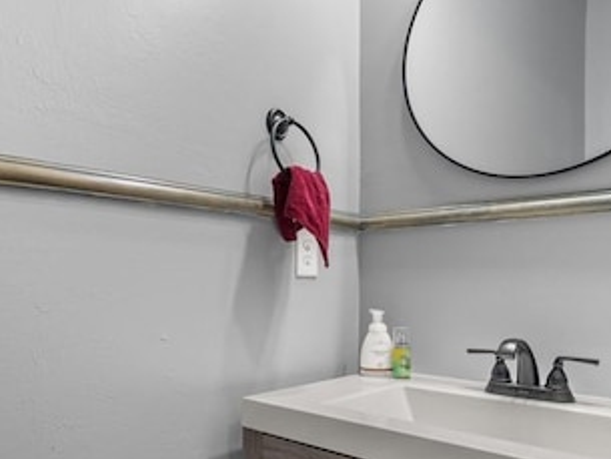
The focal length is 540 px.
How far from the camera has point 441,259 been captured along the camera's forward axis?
128 cm

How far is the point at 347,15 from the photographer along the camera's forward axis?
4.71 ft

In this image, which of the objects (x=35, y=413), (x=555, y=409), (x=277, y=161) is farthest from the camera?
(x=277, y=161)

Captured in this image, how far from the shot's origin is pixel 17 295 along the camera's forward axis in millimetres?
738

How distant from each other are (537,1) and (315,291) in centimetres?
73

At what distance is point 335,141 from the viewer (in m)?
1.36

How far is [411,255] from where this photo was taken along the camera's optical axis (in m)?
1.33

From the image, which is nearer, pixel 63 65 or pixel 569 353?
pixel 63 65

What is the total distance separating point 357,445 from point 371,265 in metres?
0.66

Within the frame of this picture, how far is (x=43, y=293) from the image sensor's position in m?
0.77

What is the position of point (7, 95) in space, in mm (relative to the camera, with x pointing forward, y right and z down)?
(762, -439, -196)

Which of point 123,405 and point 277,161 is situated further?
point 277,161

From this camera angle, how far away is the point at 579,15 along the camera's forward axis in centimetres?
118

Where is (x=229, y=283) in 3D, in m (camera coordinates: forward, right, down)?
(1.05, -0.15, 0.11)

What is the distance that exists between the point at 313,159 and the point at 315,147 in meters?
0.03

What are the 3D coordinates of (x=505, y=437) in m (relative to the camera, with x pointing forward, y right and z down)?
(1.01, 0.36, 0.39)

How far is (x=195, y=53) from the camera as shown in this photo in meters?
1.04

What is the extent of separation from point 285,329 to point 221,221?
0.95 feet

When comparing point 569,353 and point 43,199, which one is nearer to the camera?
point 43,199

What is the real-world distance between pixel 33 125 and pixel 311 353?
0.76m

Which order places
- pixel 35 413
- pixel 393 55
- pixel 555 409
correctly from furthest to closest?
pixel 393 55
pixel 555 409
pixel 35 413

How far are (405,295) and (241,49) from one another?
0.66m

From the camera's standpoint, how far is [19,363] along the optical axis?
2.39 feet
